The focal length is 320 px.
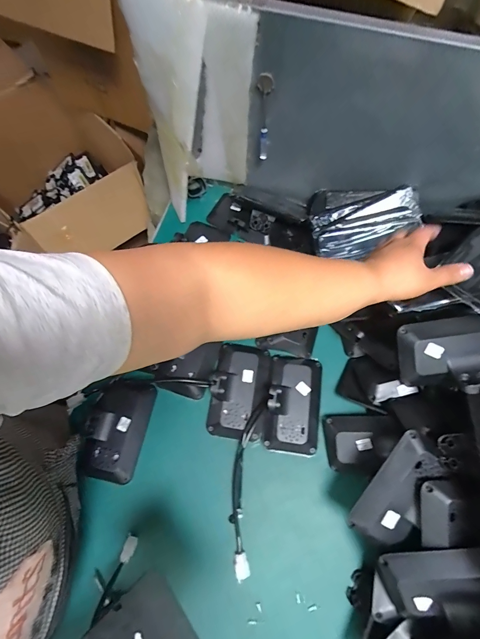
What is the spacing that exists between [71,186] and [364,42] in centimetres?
154.9

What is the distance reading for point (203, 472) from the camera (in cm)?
53.5

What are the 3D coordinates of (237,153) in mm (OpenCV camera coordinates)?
(-5, -328, 632)

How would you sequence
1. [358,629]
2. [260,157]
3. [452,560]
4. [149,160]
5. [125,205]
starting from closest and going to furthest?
[452,560]
[358,629]
[260,157]
[149,160]
[125,205]

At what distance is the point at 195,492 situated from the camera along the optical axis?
20.75 inches

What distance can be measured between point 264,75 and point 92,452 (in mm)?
641

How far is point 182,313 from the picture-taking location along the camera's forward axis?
0.293 metres

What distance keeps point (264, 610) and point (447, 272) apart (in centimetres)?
53.2

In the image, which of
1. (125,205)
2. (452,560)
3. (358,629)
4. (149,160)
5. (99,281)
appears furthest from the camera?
(125,205)

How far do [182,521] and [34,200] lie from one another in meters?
1.751

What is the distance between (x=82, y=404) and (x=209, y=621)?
38.2 centimetres

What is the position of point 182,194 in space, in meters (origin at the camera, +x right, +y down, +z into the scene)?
(-0.111, -0.244, 0.623)

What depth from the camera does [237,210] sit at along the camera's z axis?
694 millimetres

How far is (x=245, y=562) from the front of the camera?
480 millimetres

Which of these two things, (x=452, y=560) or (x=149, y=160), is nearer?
(x=452, y=560)

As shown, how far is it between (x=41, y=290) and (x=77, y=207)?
1.145 metres

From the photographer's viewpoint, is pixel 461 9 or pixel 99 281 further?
pixel 461 9

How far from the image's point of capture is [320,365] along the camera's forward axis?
574mm

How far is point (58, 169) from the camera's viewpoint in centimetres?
160.3

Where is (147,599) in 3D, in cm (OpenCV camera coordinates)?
(-8.6, 26.0, 29.8)

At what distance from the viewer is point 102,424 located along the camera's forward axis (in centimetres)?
52.6

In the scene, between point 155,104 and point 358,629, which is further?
point 155,104

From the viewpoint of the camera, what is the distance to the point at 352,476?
516mm
